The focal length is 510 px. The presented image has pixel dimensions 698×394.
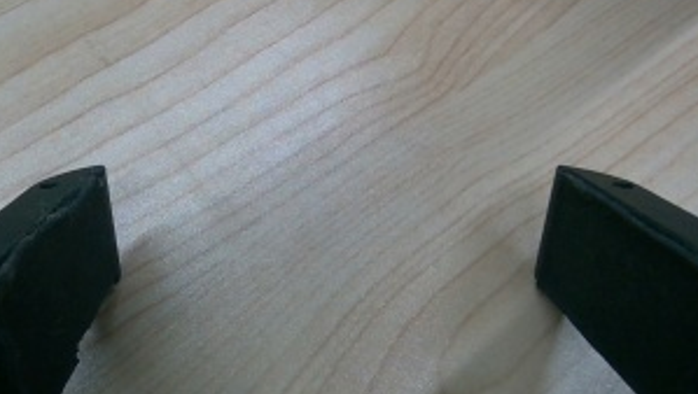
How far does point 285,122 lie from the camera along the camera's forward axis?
114mm

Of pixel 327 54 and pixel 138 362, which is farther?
pixel 327 54

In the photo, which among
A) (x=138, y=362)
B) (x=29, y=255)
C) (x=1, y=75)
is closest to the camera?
(x=29, y=255)

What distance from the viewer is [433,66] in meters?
0.125

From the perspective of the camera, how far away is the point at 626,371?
7.4 cm

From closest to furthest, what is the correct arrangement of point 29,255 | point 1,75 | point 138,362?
point 29,255
point 138,362
point 1,75

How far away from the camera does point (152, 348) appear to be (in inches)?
3.55

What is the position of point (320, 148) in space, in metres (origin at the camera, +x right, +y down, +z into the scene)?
(-0.007, -0.011, 0.112)

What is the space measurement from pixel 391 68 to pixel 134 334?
3.24 inches

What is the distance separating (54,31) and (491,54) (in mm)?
107

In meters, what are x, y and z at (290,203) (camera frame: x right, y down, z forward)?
(-0.013, 0.001, 0.106)

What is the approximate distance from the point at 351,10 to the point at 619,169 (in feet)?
0.239

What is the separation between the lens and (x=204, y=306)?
0.095 meters

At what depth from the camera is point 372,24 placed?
12.9 centimetres

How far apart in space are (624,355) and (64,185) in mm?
88

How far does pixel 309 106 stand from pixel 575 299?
6.7cm

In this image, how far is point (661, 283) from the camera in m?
0.068

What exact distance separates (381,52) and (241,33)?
0.035 metres

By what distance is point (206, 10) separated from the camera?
0.411ft

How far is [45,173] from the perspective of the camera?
10.2 centimetres

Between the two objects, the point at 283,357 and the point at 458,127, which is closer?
the point at 283,357

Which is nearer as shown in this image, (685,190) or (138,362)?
(138,362)

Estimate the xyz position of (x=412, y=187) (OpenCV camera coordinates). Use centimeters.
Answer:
(1.3, -0.2, 11.1)
